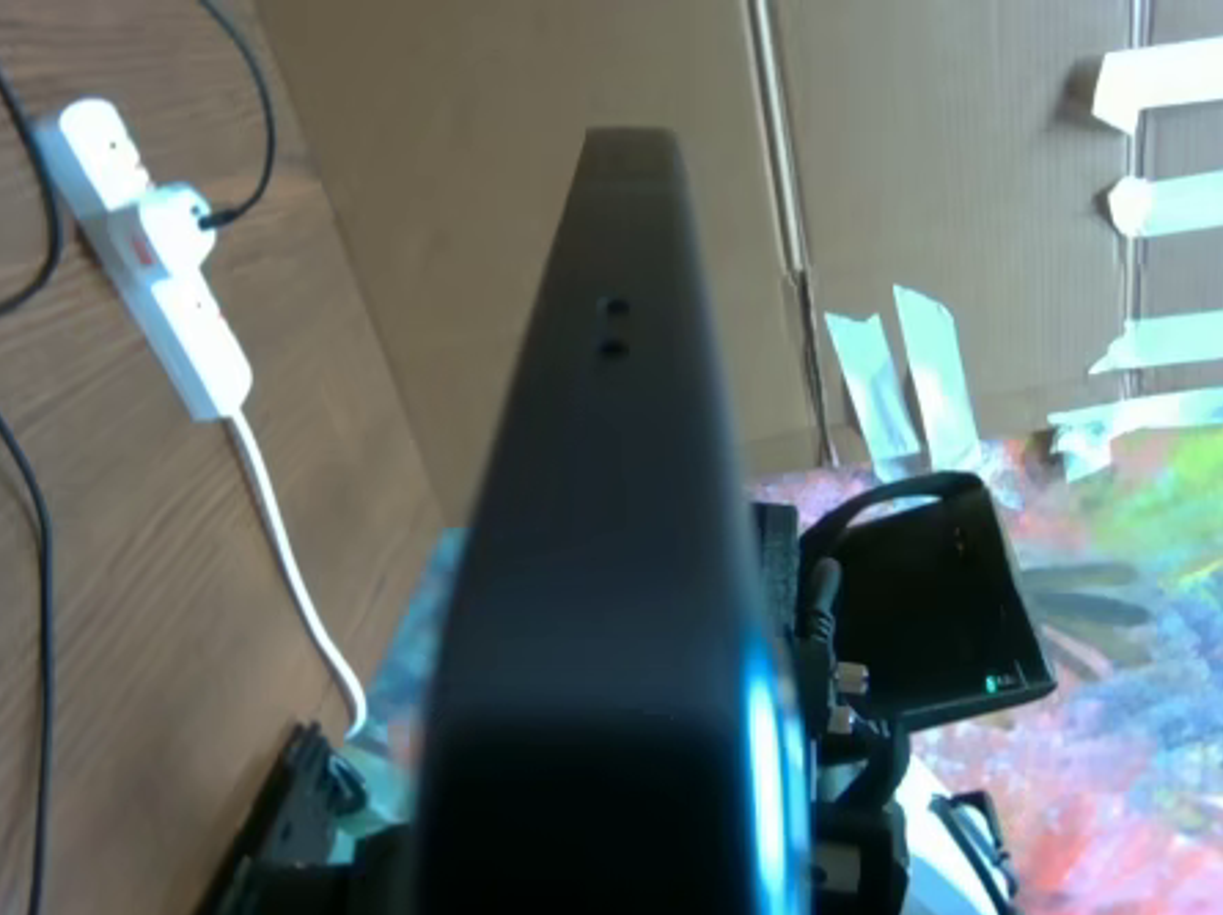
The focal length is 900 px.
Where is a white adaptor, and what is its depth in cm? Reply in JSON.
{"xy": [136, 218], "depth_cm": 52.4}
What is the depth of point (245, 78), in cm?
76.8
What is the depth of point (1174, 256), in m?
0.836
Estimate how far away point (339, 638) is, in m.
0.759
